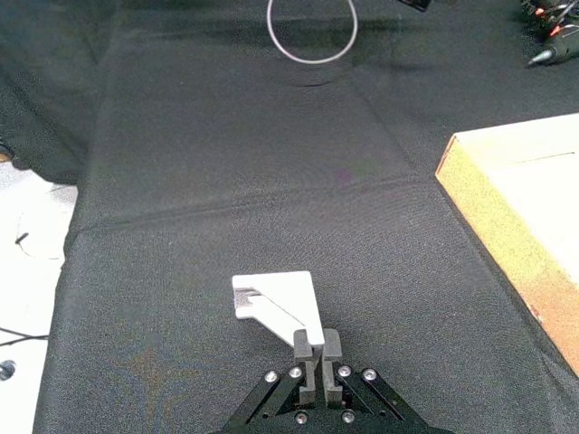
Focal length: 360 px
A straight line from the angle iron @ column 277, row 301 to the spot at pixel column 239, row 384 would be 2.3 inches long.
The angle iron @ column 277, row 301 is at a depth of 6.1 inches.
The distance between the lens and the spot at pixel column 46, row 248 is 39.5 inches.
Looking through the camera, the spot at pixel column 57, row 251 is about 39.2 inches away.
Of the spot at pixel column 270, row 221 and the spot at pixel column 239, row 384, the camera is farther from the spot at pixel column 270, row 221.
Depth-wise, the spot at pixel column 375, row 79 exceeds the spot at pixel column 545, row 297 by 6.3 inches.
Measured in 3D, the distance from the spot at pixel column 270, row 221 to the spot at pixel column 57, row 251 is 39.1 inches.
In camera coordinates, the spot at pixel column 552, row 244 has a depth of 9.4 inches.
